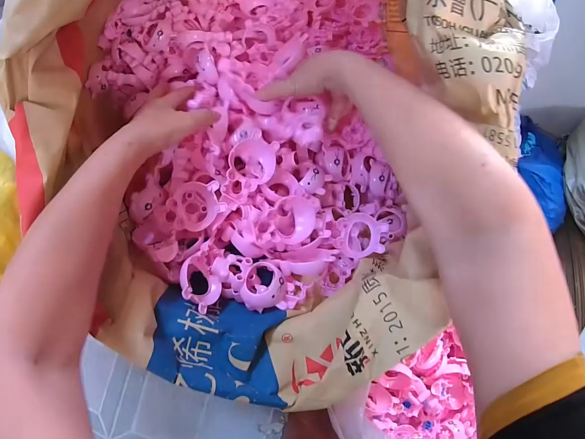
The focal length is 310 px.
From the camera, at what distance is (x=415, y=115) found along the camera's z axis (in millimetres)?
212

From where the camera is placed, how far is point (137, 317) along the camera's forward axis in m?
0.258

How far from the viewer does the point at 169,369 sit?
254 mm

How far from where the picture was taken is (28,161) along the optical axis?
21.5 centimetres

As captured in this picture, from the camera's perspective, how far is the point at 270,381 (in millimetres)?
314

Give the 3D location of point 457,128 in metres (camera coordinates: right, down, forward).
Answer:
(0.116, -0.063, 0.188)

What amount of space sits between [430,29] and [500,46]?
6.6 cm

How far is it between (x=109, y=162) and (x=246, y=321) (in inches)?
9.13

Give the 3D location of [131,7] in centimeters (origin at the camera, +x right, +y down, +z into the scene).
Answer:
(-27.8, -38.2, 40.2)

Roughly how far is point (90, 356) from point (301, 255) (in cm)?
35.3

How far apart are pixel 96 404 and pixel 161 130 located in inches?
15.29

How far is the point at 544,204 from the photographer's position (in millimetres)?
945

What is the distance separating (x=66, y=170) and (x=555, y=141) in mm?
1852

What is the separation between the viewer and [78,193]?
21.2 cm

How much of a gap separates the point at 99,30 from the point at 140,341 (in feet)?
1.598

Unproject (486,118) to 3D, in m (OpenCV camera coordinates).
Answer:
(0.172, -0.088, 0.223)

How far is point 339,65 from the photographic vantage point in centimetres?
29.5

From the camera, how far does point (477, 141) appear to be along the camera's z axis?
0.177 meters
